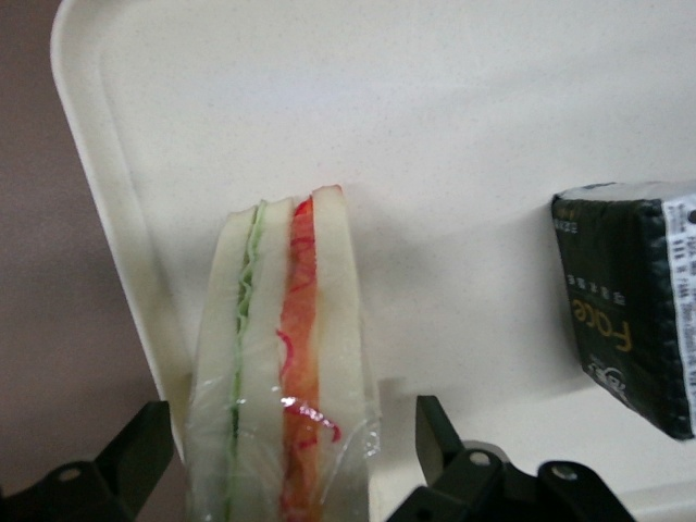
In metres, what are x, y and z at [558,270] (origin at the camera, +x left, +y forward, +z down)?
(-0.083, 0.168, 0.001)

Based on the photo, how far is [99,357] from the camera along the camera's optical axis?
17.9cm

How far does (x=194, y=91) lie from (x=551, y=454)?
0.21 m

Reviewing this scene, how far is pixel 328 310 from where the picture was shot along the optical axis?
120mm

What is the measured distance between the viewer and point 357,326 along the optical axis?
117 millimetres

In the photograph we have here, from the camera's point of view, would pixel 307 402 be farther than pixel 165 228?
No

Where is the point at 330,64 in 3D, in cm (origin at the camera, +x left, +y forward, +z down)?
(0.8, 15.5, -7.5)

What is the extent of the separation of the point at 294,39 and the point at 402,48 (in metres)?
0.04

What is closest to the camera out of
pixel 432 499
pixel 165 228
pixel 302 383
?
pixel 432 499

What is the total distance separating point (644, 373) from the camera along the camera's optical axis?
127 millimetres

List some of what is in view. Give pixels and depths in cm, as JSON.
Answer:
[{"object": "sandwich", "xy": [286, 369], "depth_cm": 11.0}]

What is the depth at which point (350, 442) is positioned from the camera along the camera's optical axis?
0.331 ft

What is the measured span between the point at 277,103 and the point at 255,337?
0.297 ft

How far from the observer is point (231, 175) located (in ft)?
0.53

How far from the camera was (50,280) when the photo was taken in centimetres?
17.3

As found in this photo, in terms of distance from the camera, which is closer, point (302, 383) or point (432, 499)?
point (432, 499)

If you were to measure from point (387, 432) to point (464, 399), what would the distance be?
0.04m

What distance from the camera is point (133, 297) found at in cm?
16.4
